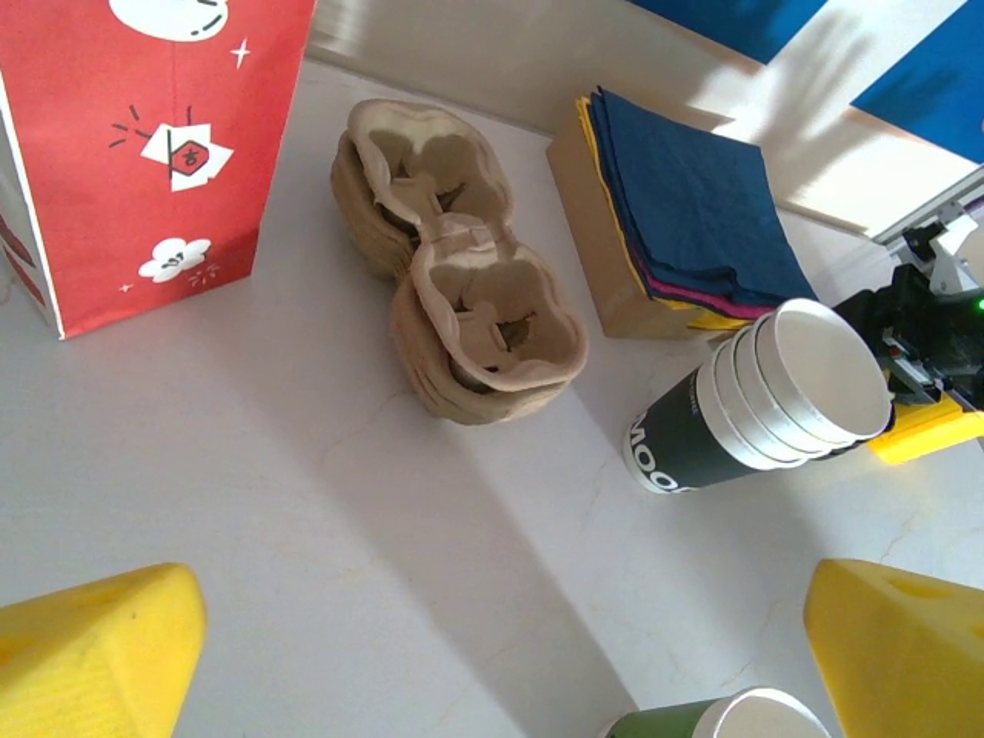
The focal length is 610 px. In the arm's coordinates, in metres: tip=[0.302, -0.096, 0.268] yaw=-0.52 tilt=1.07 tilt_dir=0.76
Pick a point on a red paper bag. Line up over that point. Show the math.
Red paper bag: pixel (145, 106)
Going straight down, the gripper lands at: (266, 690)
Error right in the image ~ -0.099 m
Error up in the image ~ 0.182 m
Image right, in the arm's axes = (cos(yaw), sin(yaw)) = (cos(-0.52), sin(-0.52)) = (0.868, -0.497)
Image up, in the arm's axes = (-sin(yaw), cos(yaw)) = (0.497, 0.868)
Move = error right * image right + error up * image up = -0.099 * (0.868, -0.497) + 0.182 * (0.497, 0.868) = (0.005, 0.207) m
New position = tip + move = (0.302, -0.096) + (0.005, 0.207) = (0.307, 0.111) m
Length of the move = sqrt(0.005**2 + 0.207**2) = 0.207 m
Lined up before moving (within 0.02 m)? 0.207 >= 0.02, so no
